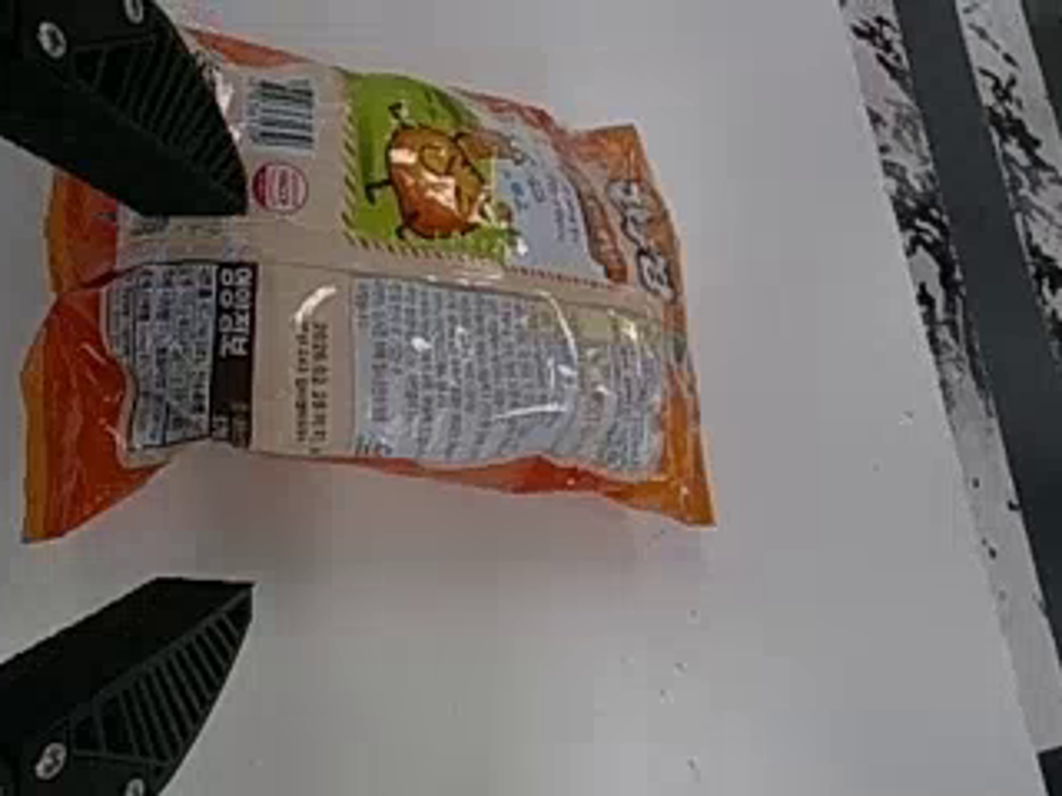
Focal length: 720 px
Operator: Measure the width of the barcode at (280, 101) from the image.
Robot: 2 centimeters or so.
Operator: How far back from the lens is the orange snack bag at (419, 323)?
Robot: The camera is 20 centimeters from the orange snack bag at (419, 323).
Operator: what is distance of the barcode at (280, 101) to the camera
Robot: The camera is 21 centimeters from the barcode at (280, 101).
